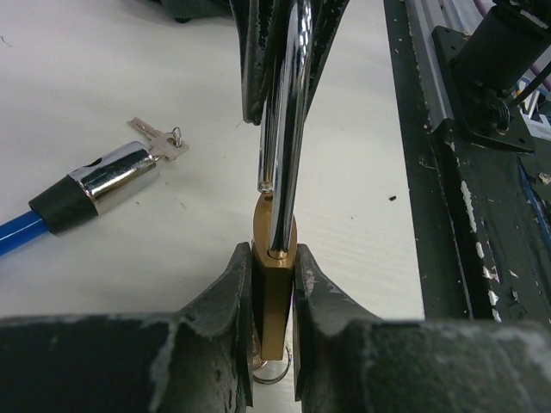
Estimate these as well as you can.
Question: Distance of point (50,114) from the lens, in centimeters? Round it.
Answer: Approximately 21cm.

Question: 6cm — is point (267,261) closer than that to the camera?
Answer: No.

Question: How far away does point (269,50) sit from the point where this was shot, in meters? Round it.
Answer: Approximately 0.09m.

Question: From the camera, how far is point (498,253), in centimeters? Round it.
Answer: Approximately 23cm.

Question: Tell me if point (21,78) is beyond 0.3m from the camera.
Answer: No.

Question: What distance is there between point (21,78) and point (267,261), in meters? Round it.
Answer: Approximately 0.23m.

